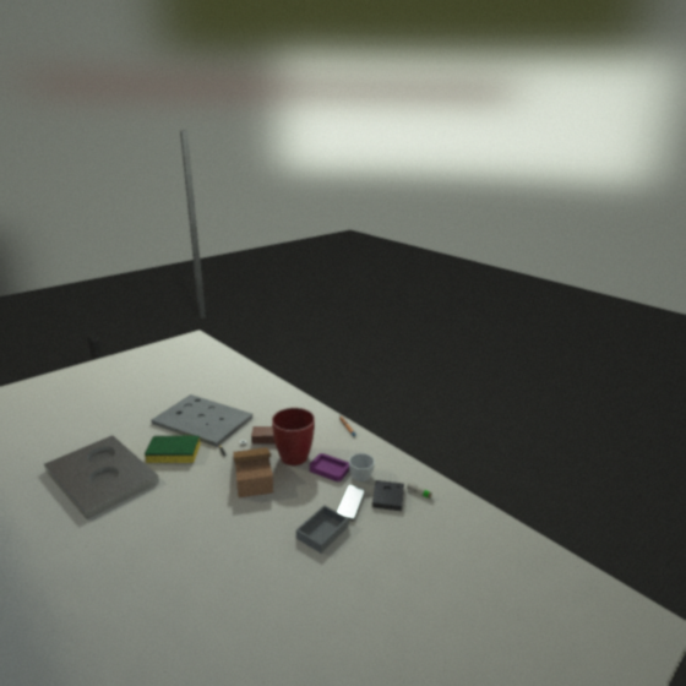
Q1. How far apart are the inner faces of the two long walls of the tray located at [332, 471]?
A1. 3.9 centimeters.

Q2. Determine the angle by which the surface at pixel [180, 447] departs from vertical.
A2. 88°.

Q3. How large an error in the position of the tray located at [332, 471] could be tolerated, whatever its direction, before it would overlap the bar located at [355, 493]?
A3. 2.9 centimeters.

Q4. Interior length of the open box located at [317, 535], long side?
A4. 7.3 centimeters.

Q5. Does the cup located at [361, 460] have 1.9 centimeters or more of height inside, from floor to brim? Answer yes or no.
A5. Yes.

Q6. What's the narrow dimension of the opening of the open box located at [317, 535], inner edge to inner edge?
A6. 5.0 centimeters.

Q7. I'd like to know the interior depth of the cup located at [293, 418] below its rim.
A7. 9.4 centimeters.

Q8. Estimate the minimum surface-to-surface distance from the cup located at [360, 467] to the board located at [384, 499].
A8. 1.6 centimeters.

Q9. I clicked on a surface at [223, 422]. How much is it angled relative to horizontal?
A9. 0°.

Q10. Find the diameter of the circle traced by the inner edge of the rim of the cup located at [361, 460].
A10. 4.9 centimeters.

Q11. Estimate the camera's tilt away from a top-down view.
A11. 65°.

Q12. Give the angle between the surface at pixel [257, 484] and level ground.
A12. 89°.

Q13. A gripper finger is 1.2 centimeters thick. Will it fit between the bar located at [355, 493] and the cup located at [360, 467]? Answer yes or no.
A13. Yes.

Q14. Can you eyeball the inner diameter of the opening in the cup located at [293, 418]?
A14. 8.5 centimeters.

